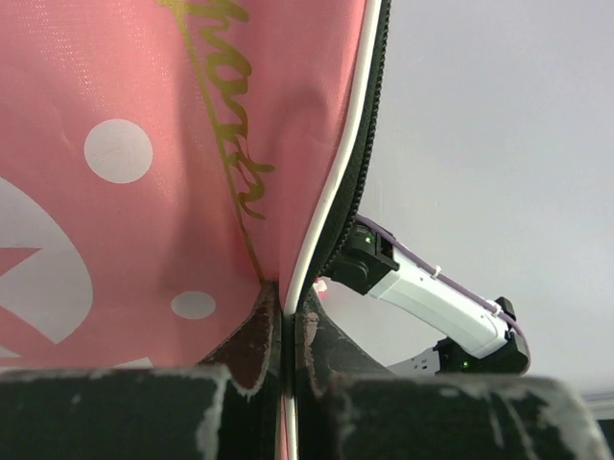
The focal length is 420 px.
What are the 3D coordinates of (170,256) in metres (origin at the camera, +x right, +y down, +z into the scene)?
(-0.058, 0.011, 0.174)

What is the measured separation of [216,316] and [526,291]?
0.846m

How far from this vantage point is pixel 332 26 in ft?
0.350

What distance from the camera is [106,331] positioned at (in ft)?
0.589

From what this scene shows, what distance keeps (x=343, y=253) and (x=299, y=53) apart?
349 millimetres

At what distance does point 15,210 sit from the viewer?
0.161 metres

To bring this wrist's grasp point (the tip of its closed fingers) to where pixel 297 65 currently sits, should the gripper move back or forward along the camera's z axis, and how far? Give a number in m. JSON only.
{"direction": "back", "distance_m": 0.029}

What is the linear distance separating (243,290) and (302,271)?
0.207 ft

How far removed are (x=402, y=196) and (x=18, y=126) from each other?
2.635 ft

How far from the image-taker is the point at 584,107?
2.447 ft

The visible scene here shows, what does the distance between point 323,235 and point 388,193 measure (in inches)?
31.70

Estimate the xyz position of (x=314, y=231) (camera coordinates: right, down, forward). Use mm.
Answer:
(2, 0, 113)

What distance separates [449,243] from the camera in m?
0.885

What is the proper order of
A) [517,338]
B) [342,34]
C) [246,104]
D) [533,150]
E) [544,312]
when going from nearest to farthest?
[342,34] < [246,104] < [517,338] < [533,150] < [544,312]

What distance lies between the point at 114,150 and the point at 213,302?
0.239 ft

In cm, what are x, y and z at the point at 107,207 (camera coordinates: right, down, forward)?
(-8.0, -0.9, 16.4)

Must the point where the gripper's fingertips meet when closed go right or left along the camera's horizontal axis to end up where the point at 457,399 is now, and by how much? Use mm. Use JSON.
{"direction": "right", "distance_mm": 18}

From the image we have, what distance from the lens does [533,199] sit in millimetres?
811

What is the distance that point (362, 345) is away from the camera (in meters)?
1.020

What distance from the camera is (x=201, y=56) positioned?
146mm

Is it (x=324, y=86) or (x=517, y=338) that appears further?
(x=517, y=338)

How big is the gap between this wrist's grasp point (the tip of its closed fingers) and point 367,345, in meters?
0.918

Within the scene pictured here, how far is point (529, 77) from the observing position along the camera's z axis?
0.760m

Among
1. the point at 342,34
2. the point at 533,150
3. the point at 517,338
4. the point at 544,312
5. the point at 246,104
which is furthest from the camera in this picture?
the point at 544,312

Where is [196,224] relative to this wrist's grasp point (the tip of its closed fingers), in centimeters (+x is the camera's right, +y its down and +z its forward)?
(-4.0, -2.1, 2.1)

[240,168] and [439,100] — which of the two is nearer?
[240,168]

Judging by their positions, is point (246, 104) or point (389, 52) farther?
point (389, 52)
